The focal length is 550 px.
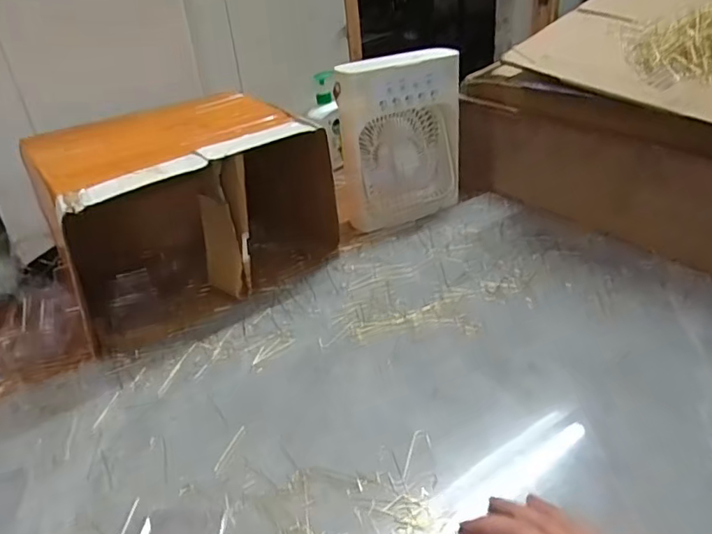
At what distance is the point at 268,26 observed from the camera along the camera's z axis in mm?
1045

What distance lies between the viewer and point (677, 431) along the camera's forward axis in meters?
0.51

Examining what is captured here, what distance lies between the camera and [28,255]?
830mm

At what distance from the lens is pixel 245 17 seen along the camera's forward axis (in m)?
1.02

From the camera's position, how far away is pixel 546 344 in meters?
0.61

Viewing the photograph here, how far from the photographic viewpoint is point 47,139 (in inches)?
27.90

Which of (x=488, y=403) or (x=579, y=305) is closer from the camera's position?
(x=488, y=403)

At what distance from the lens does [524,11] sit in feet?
5.48

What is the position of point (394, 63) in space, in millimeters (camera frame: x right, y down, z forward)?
(56, -297, 801)

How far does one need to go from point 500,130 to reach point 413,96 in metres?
0.18

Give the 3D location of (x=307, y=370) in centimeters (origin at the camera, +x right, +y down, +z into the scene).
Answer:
(-5.3, 11.4, 60.5)

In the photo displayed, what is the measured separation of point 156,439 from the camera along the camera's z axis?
535mm

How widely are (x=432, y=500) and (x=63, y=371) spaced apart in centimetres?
44.1

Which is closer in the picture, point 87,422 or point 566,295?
point 87,422

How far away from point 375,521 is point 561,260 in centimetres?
48.3

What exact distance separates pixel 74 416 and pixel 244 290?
24.9cm

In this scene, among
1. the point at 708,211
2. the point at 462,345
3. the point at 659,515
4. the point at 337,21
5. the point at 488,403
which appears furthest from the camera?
the point at 337,21

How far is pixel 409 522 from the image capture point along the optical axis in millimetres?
436

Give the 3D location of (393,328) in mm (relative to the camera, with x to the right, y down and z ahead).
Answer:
(45, 74, 658)

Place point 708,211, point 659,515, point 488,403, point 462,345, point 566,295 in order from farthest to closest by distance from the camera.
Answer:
1. point 708,211
2. point 566,295
3. point 462,345
4. point 488,403
5. point 659,515

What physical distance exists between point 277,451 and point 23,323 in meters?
0.41

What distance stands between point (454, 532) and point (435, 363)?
0.20m
